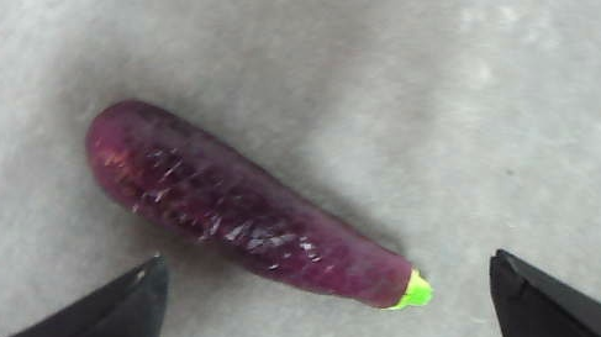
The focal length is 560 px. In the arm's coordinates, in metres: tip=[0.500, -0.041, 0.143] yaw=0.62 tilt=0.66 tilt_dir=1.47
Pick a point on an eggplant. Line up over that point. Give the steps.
Eggplant: at (164, 168)
Going straight down, the gripper lands at: (217, 254)
Error right in the image ≈ -0.023 m
Error up in the image ≈ 0.033 m
Image right, in the arm's axes = (cos(yaw), sin(yaw)) = (cos(0.62), sin(0.62)) = (0.814, 0.581)
Image up, in the arm's axes = (-sin(yaw), cos(yaw)) = (-0.581, 0.814)
Move = error right · image right + error up · image up = -0.023 · (0.814, 0.581) + 0.033 · (-0.581, 0.814) = (-0.038, 0.013) m
Goal = tip + move = (0.500, -0.041) + (-0.038, 0.013) = (0.462, -0.028) m
Length of the move = √((-0.038)² + 0.013²) = 0.040 m
Lined up already (within 0.02 m)? 0.040 ≥ 0.02, so no
